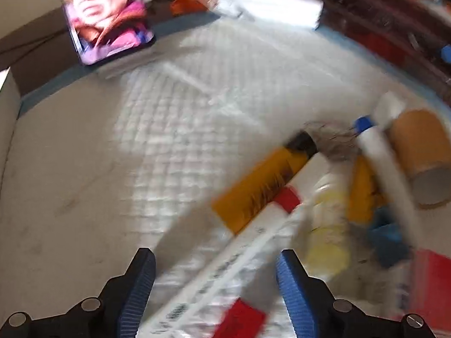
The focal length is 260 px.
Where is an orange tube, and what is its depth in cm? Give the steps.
Position in the image: (261, 183)
Opposite edges: (254, 167), (279, 192)
Size in the image = √((279 − 254)² + (192 − 167)²) = 35 px
True size ≈ 1.9 cm
Depth = focal length × true size ÷ size in the image = 260 × 1.9 ÷ 35 = 14.1 cm
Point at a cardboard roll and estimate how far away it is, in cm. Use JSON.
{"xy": [423, 161], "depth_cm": 11.4}
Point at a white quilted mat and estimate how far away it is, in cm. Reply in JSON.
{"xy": [150, 153], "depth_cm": 16.0}
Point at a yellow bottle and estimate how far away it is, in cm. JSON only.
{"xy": [329, 221], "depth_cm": 11.8}
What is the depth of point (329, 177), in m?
0.132
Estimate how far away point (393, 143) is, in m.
0.141
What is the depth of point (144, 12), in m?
0.196
